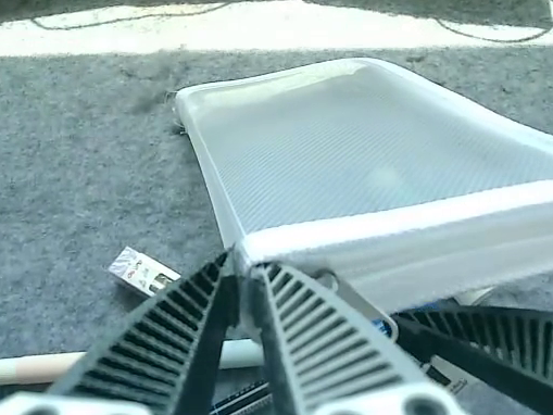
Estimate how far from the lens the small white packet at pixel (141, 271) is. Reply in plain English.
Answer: In this image, the depth of the small white packet at pixel (141, 271) is roughly 250 mm.
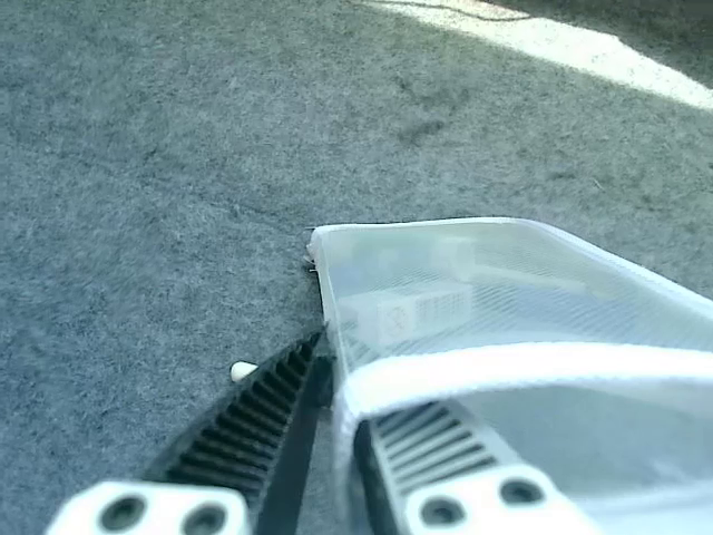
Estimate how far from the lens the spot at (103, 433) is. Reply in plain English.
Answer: In this image, the depth of the spot at (103, 433) is roughly 277 mm.
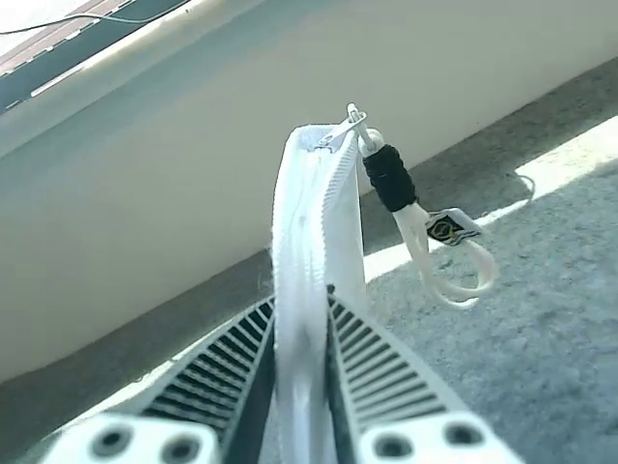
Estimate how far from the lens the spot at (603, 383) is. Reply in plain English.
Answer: In this image, the depth of the spot at (603, 383) is roughly 265 mm.
